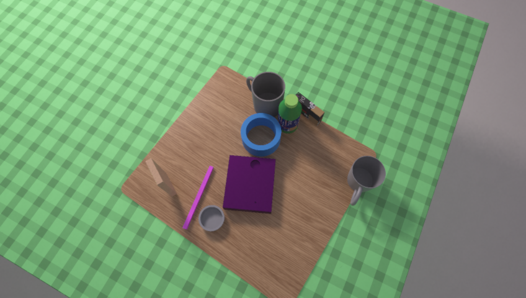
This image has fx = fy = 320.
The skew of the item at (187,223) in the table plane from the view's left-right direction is 70°.
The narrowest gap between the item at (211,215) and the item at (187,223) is 1.7 centimeters.
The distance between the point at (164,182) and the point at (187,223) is 12.6 centimeters.
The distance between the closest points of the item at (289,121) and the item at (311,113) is 2.0 centimeters.
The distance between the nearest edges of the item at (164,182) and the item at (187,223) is 5.0 centimeters.
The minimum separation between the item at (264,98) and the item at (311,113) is 2.5 centimeters.
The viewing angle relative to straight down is 20°.
